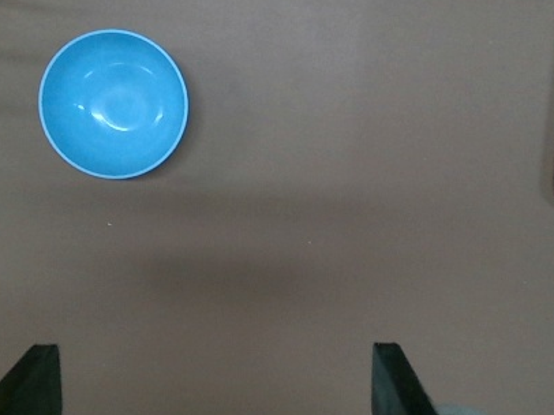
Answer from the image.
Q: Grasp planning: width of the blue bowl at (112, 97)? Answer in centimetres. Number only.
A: 13.5
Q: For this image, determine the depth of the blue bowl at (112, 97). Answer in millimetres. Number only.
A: 517
